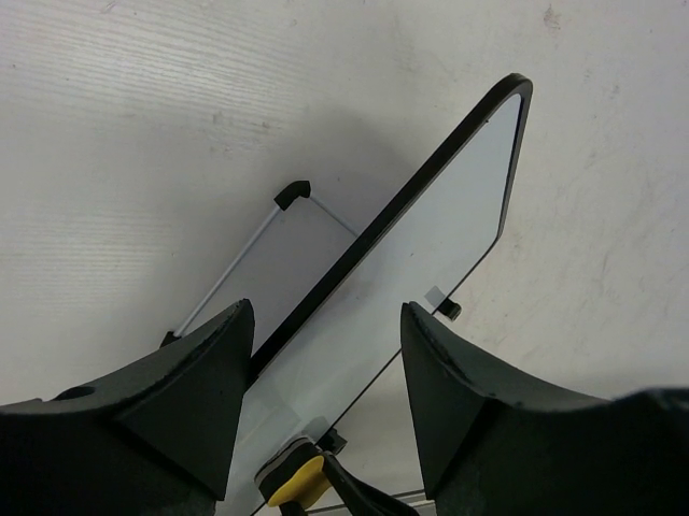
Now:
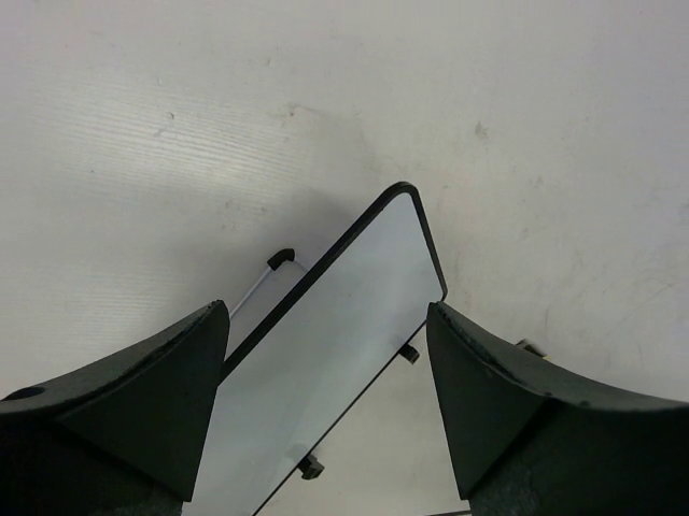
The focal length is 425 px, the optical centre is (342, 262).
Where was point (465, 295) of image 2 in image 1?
[515, 237]
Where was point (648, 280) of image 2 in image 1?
out of view
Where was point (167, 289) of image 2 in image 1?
[141, 236]
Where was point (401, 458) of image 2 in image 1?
hidden
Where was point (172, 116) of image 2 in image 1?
out of view
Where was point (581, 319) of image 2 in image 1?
[643, 264]
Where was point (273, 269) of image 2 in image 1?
[283, 208]
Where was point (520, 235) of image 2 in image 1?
[586, 162]
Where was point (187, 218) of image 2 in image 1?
[162, 138]
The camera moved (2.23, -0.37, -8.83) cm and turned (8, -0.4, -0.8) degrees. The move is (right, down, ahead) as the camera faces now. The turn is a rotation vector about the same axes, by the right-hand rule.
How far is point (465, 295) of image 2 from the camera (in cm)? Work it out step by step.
Match in image 1: (515, 237)
Lens distortion: small
Corrected for the turn = (515, 237) rotated by (-8, 0.4, 0.8) degrees = (519, 299)
Parallax in x = 519 - 465 = 54 px
Pixels from centre = 519 - 342 = 177 px
Depth = (focal length × move right - pixels from centre × move ahead) / parallax = (425 × 2.23 - 177 × (-8.83)) / 54 = (947.75 - (-1562.91)) / 54 = 2510.66 / 54 = 46.5 cm
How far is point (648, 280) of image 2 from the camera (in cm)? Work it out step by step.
Match in image 1: out of view, so can't triangulate
Depth ≈ 55.0 cm
